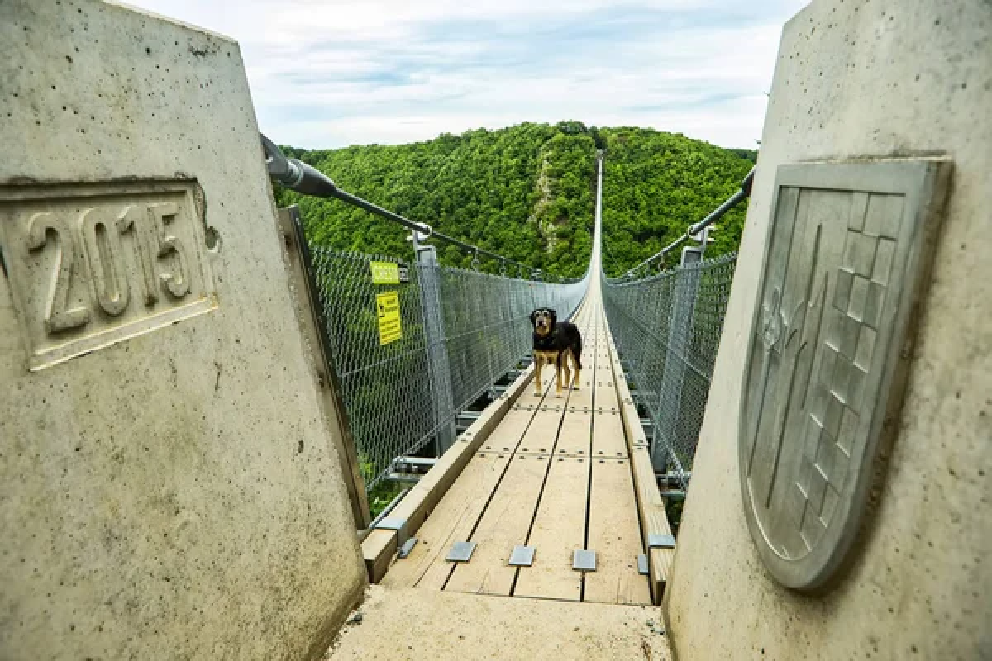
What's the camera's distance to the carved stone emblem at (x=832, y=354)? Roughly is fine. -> Close to 96 cm.
